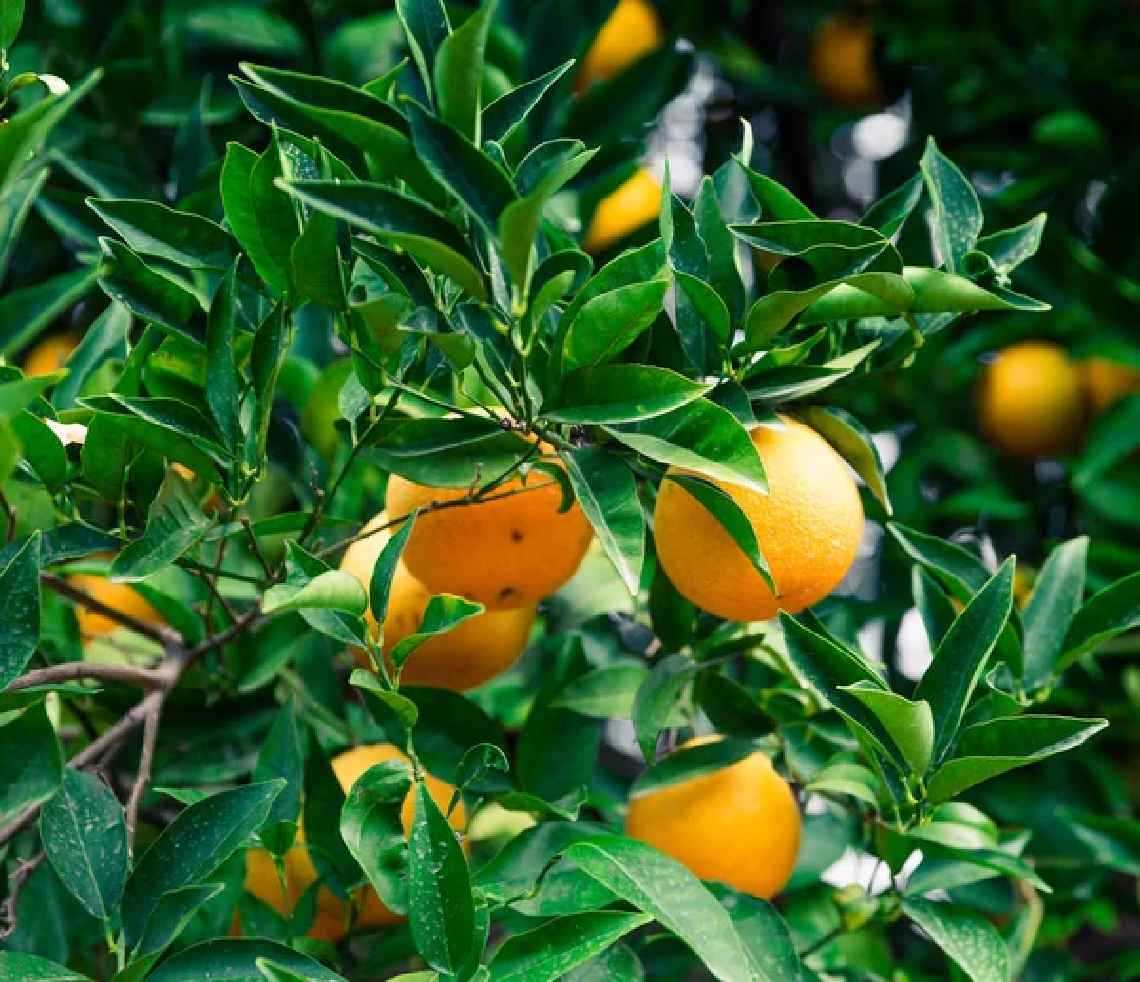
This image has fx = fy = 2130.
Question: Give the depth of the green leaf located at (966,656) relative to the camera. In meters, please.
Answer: 0.771 m.

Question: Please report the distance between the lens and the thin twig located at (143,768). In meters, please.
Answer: 0.792 m.

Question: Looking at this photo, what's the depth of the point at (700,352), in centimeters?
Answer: 78.5 cm.

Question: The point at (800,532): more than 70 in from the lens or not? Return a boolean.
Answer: False

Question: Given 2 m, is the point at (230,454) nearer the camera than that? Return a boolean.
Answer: True

